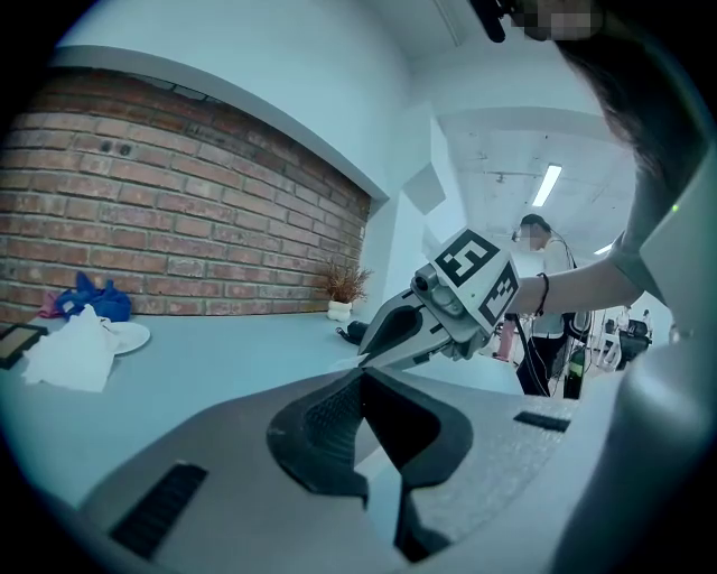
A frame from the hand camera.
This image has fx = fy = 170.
Input: What's the depth to pixel 320,218? Answer in mm.
Output: That's 728 millimetres.
Input: What's the depth to pixel 466,155? Answer in mm.
Output: That's 1928 millimetres.
Input: What's the depth to pixel 393,153? Answer in mm.
Output: That's 855 millimetres.
Input: What's the depth to pixel 317,361? Answer in mm.
Output: That's 363 millimetres.
